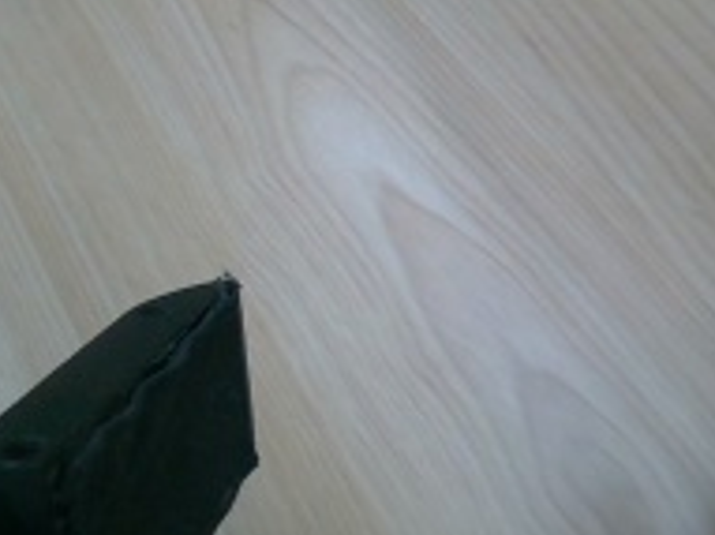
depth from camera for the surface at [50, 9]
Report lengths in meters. 0.234 meters.
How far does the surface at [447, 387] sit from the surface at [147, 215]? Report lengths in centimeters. 8.3 centimeters.
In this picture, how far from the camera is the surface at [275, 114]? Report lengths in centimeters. 21.5 centimeters.
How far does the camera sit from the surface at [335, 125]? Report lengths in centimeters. 21.2 centimeters.
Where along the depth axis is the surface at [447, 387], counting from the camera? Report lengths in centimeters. 18.4 centimeters.
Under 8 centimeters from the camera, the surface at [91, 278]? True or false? False.
